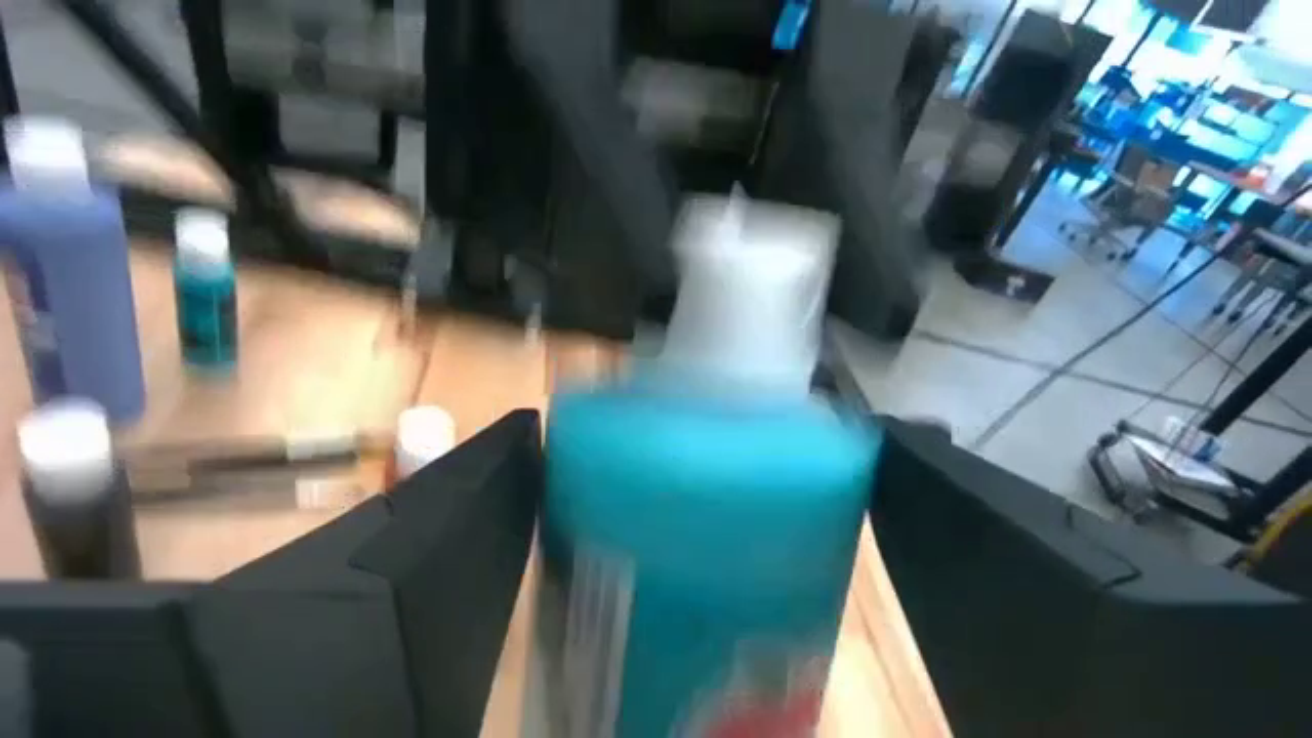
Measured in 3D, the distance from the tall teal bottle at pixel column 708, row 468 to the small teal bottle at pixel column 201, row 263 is 0.431 m.
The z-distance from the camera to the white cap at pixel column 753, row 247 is 0.087 m.
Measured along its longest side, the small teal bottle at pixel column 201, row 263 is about 0.105 m.
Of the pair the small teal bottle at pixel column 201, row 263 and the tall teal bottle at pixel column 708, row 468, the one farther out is the small teal bottle.
